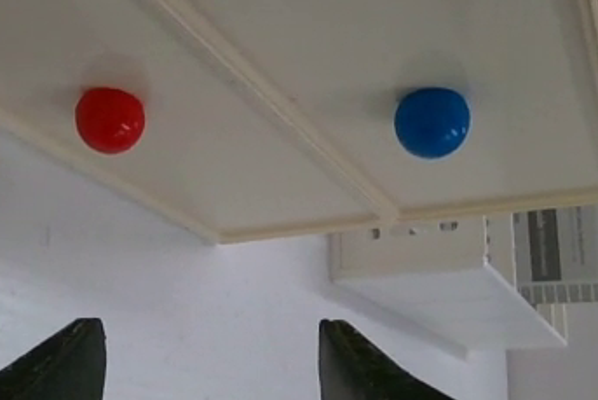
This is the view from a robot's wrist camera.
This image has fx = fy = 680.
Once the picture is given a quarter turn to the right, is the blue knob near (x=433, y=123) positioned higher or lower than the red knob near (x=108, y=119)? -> lower
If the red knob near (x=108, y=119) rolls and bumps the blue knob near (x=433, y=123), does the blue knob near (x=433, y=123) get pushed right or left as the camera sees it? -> right
